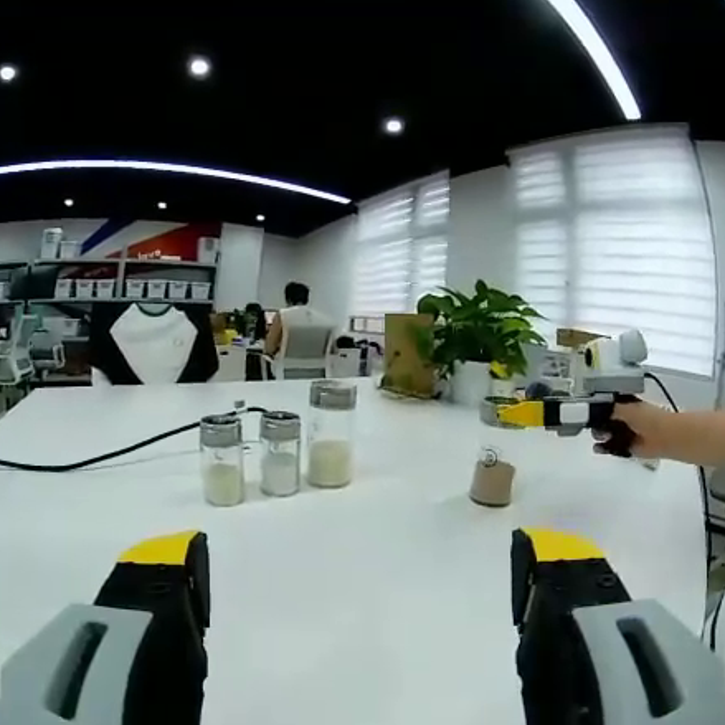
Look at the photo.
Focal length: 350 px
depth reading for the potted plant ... 88.1 centimetres
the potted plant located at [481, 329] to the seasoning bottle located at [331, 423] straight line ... 63.2 centimetres
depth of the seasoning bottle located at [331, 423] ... 38.9 centimetres
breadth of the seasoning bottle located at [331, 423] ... 5.0 centimetres
